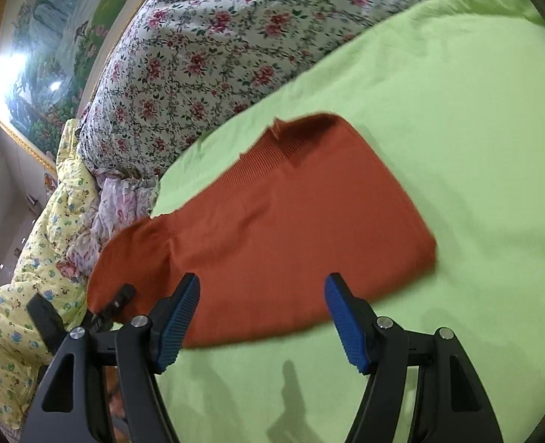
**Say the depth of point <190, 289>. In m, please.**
0.102

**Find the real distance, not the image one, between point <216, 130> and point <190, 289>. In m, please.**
0.446

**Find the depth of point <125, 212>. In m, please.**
0.573

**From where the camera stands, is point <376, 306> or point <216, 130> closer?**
point <376, 306>

